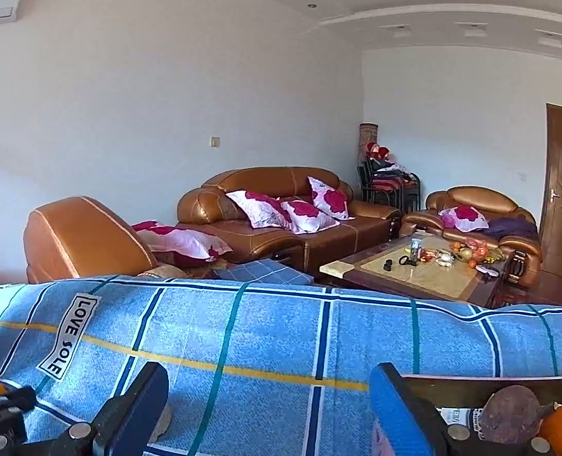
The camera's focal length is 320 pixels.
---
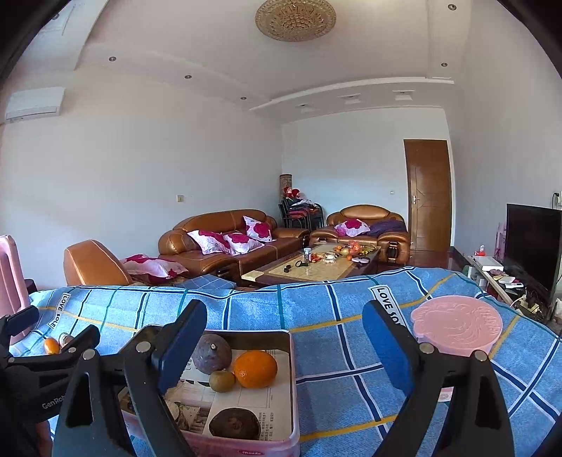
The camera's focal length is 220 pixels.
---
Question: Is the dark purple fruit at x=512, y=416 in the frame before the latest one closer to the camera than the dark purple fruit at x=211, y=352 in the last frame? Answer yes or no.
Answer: Yes.

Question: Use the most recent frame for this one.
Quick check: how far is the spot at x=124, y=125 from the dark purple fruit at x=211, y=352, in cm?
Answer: 275.3

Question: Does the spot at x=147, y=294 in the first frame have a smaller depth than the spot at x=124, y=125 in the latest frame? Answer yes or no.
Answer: Yes.

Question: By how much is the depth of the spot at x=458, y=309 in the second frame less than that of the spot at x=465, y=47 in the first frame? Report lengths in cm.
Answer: 305.5

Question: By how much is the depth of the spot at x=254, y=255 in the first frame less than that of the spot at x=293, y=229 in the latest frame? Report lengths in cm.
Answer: 178.6

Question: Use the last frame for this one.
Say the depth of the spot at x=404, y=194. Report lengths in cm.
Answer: 352.4

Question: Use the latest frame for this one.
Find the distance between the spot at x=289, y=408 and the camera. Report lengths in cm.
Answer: 16.6

